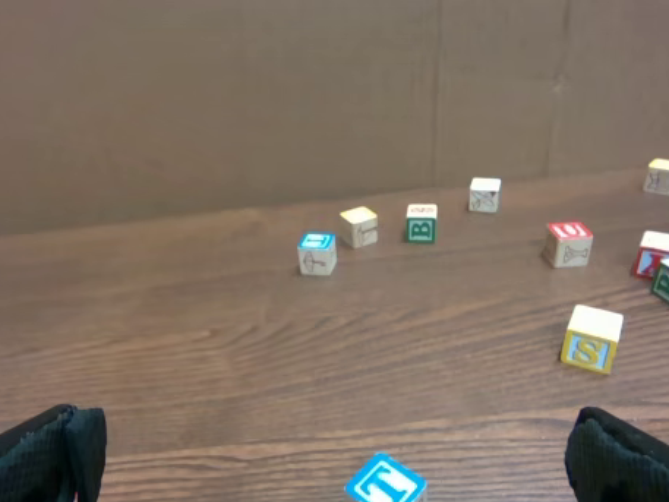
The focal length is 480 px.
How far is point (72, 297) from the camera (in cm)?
47.8
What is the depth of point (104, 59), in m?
0.56
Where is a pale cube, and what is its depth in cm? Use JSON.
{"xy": [596, 324], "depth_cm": 31.7}
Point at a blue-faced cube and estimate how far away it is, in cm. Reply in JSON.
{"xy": [384, 491], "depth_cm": 22.9}
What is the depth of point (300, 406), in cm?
32.2
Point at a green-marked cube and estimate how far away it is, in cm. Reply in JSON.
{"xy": [420, 212], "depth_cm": 49.2}
